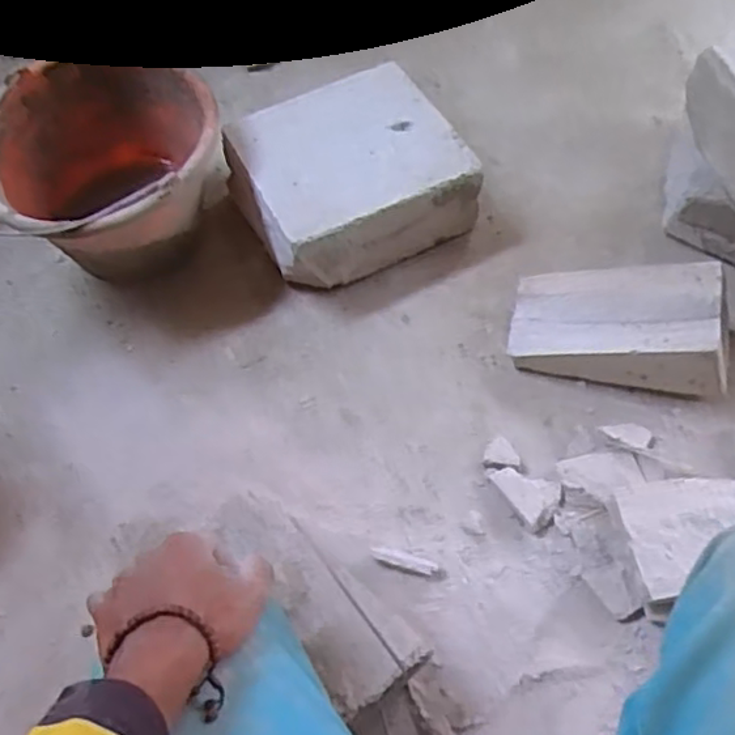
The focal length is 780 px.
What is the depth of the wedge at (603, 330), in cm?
80.5
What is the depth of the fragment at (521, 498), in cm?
75.2
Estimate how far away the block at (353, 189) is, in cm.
89.8
